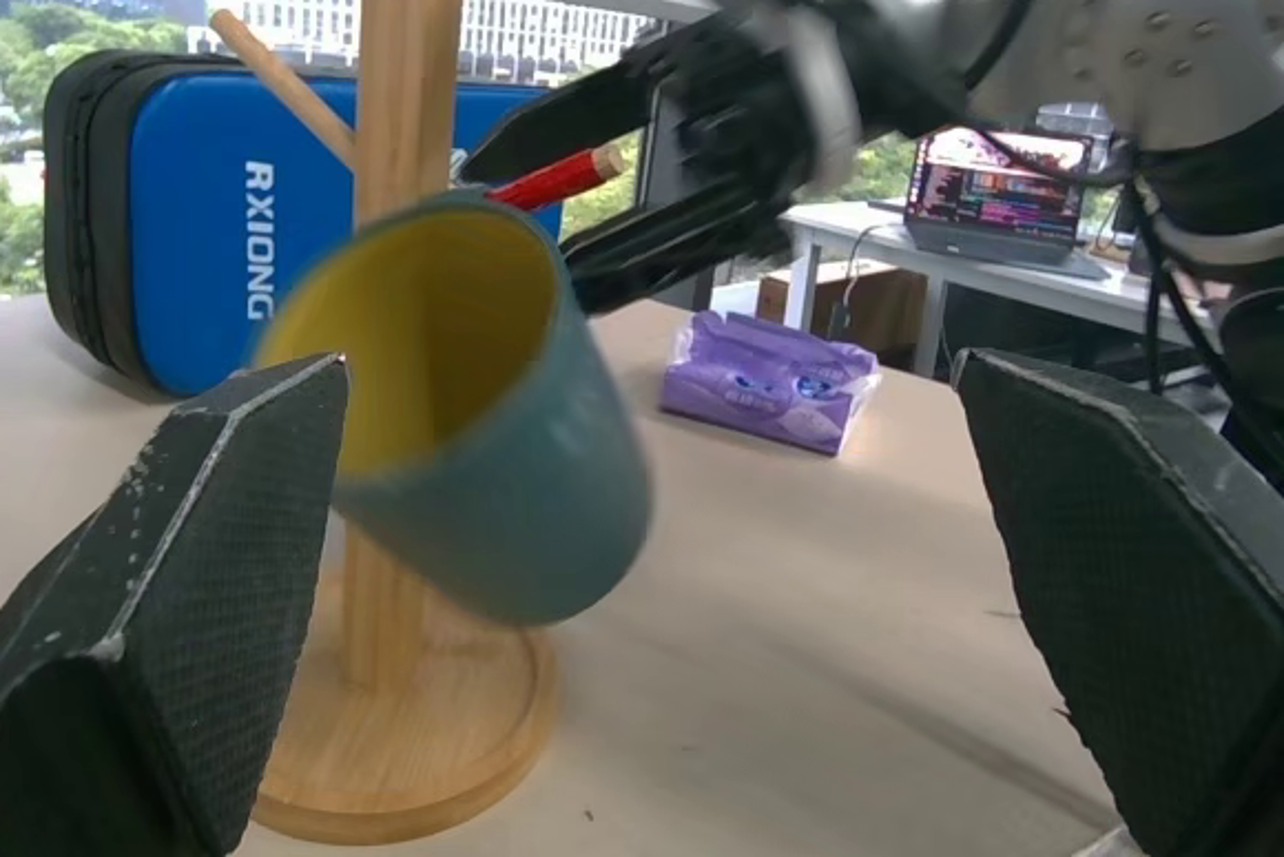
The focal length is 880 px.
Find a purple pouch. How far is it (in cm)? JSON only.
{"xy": [764, 379], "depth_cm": 55.2}
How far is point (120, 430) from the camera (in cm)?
47.6
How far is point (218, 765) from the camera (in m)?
0.067
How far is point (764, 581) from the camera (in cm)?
39.1
